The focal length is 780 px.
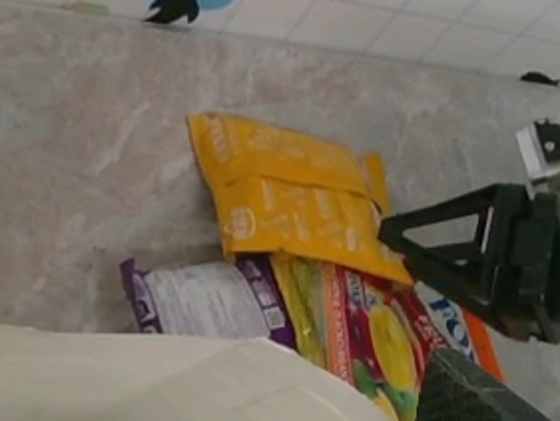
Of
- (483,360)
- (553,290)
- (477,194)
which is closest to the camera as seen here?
(553,290)

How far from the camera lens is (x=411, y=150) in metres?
0.646

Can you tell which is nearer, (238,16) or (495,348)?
(495,348)

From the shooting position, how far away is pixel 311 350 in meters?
0.472

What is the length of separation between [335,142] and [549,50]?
10.97 inches

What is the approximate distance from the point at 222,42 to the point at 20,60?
16.5 cm

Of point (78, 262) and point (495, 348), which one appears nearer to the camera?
point (78, 262)

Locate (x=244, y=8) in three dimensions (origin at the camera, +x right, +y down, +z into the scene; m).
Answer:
(-0.029, -0.163, 0.625)

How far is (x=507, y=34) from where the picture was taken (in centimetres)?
72.7

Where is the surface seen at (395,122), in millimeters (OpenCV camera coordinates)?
(93, -73, 654)

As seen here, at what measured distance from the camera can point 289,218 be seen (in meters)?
0.493

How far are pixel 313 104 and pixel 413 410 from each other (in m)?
0.247

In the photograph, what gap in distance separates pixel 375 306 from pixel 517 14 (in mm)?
340

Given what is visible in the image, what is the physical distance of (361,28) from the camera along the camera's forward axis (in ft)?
2.229

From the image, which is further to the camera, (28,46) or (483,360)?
(483,360)

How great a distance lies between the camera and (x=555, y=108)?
0.765 metres

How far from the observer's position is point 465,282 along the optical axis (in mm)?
470

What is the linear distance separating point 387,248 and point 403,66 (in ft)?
0.769

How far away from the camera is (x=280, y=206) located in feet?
1.630

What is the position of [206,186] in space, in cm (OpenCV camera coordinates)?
(-5.1, -1.7, 53.6)

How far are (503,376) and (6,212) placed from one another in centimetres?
34.8

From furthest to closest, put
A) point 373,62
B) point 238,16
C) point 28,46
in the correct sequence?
point 373,62 → point 238,16 → point 28,46

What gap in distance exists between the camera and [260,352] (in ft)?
0.679
